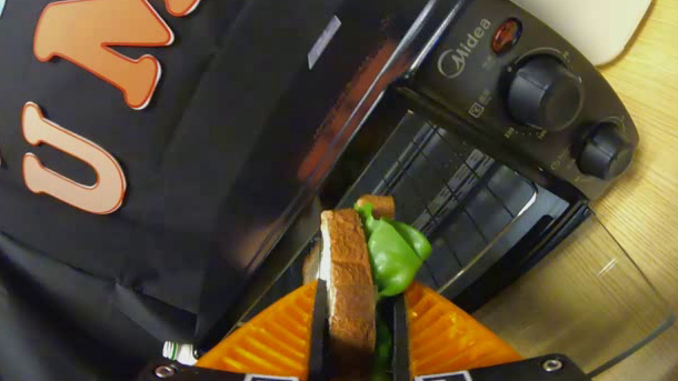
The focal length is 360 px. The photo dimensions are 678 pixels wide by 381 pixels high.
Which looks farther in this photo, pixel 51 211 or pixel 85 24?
pixel 51 211

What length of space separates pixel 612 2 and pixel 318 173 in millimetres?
249

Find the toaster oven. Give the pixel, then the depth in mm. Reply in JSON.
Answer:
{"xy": [486, 129], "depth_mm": 138}

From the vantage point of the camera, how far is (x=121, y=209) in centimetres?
70.2

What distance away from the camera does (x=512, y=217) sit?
0.793ft

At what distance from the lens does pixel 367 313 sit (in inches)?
4.34

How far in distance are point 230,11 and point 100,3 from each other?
23.8 centimetres

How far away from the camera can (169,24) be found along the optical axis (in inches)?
18.69

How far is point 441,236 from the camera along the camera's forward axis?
0.29 metres

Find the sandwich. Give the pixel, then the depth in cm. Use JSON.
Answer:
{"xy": [351, 294], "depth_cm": 11.4}

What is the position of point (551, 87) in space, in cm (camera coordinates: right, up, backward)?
(8.1, 4.2, -11.5)

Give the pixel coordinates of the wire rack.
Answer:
(454,183)

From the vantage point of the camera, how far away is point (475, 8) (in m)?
0.10

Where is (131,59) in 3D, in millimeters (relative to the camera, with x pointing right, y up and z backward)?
(-354, 234, -502)

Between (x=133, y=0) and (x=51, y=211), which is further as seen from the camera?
(x=51, y=211)

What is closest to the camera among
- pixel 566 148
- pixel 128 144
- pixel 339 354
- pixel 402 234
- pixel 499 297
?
pixel 339 354

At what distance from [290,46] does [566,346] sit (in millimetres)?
562

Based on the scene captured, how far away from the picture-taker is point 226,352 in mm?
92

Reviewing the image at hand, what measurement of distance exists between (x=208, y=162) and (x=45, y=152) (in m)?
0.39

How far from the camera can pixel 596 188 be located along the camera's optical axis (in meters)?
0.18
